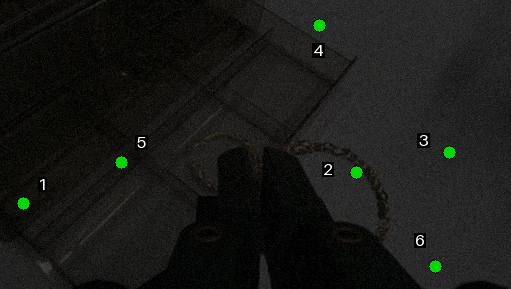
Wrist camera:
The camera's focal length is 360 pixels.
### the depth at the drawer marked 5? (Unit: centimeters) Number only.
21.5

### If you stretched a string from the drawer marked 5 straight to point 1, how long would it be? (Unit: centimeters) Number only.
5.9

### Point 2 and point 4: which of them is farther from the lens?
point 4

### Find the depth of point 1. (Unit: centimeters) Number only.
18.8

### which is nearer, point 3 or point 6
point 6

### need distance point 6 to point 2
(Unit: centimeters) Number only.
7.2

